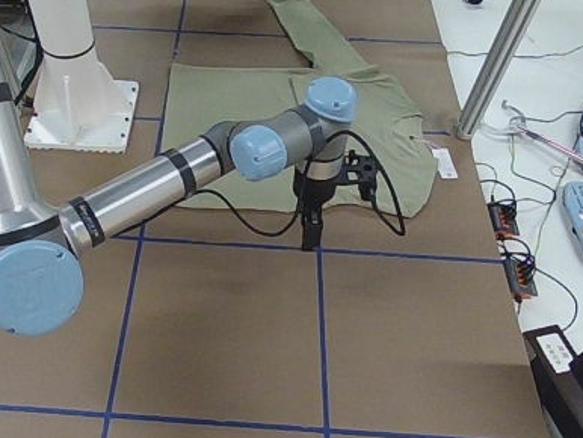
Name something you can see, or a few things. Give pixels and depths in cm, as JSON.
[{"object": "white paper hang tag", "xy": [446, 165], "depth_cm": 138.7}, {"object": "metal cane rod", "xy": [515, 121], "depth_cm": 162.5}]
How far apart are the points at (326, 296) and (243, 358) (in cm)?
22.7
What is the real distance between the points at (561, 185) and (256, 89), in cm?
85.1
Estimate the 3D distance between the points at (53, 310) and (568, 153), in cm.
151.0
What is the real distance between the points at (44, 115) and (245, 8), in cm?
76.4
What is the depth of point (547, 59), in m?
1.802
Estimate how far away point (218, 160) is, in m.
0.877
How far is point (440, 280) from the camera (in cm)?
119.0
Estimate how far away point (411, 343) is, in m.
1.104
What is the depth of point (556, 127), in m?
1.620
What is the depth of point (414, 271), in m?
1.202
